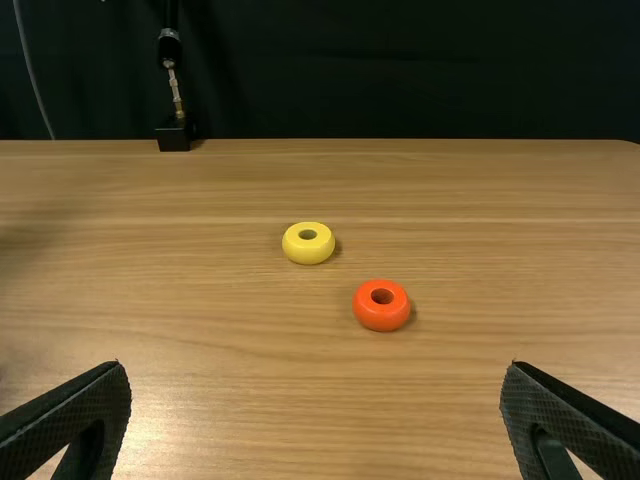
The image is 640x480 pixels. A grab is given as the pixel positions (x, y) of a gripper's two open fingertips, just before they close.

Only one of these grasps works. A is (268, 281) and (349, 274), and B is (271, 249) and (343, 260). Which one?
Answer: B

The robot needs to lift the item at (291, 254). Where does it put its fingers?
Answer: [[271, 250], [345, 248]]

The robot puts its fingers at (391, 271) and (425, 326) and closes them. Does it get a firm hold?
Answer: No

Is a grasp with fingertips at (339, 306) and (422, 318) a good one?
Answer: Yes

